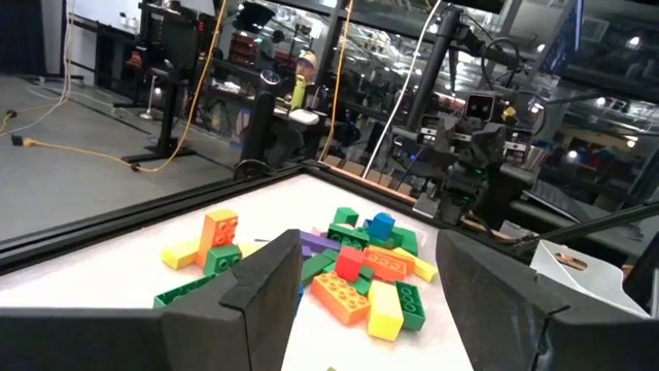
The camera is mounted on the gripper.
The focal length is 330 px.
What's the depth to point (598, 81), in feet? A rough figure will do. Just the number.
10
Could you estimate how far point (90, 138) is from the camera, in feet? A rough figure will do. Just the number.
9
Compute the norm of the vector from point (148, 194) to point (90, 138). In feet, please. A rough figure will do. Just the number.
3
Quick one: depth of point (498, 103), in feet? A rough figure will do. Just the number.
2
Of point (148, 194) and point (488, 284), which lies nearer to the camera?
point (488, 284)
